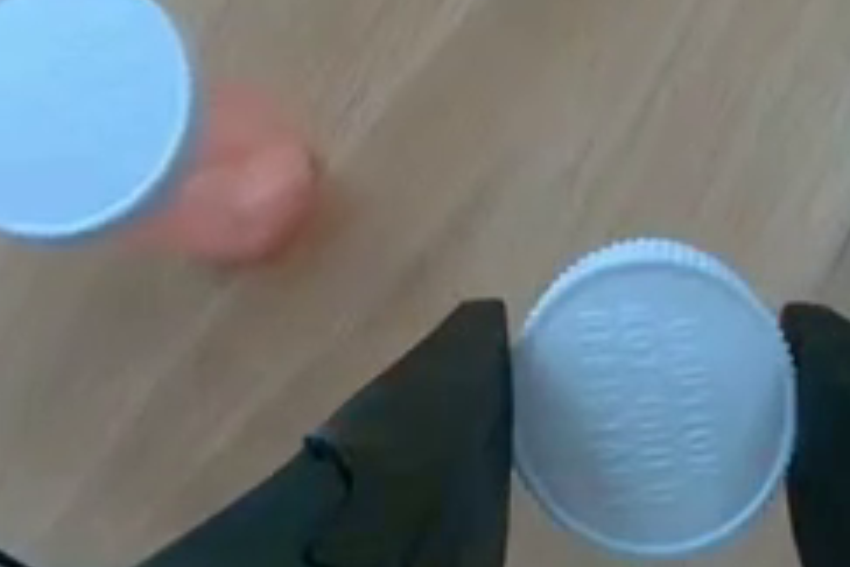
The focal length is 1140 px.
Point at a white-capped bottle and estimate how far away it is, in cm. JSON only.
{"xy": [652, 397], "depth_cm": 9.6}
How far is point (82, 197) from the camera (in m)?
0.105
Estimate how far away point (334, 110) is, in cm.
16.7
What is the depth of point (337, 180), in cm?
16.6
